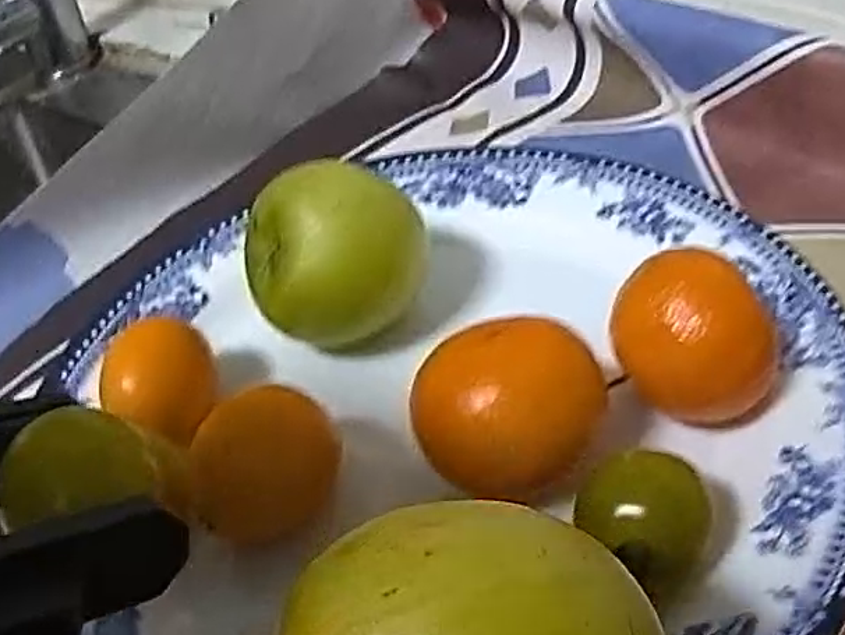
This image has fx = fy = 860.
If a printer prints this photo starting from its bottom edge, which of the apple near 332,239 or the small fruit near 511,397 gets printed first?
the small fruit
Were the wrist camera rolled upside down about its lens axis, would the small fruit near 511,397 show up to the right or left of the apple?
left
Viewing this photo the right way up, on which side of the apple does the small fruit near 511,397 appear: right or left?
right
